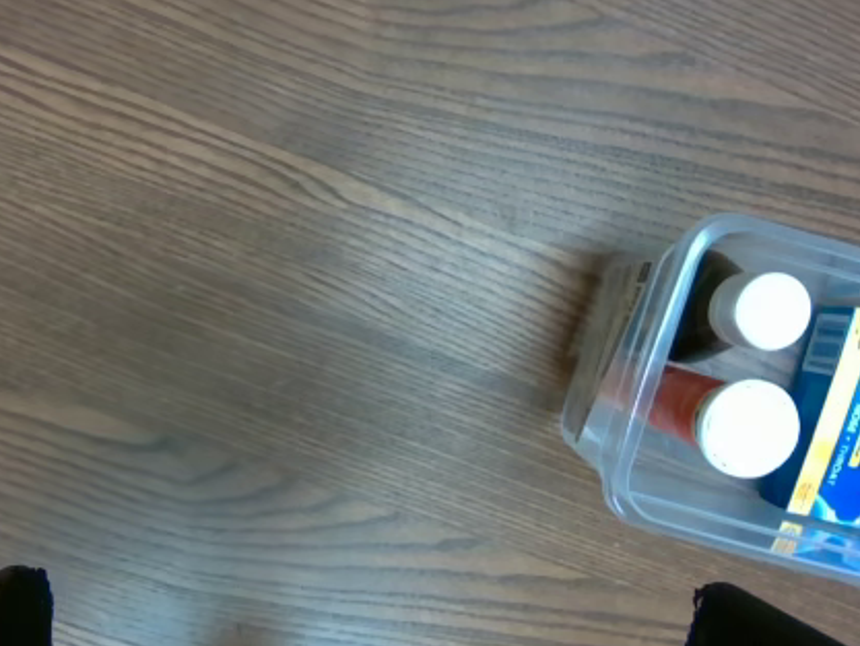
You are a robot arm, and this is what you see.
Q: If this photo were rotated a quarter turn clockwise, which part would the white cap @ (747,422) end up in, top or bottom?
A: Bottom.
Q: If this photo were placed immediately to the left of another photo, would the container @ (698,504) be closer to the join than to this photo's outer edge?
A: Yes.
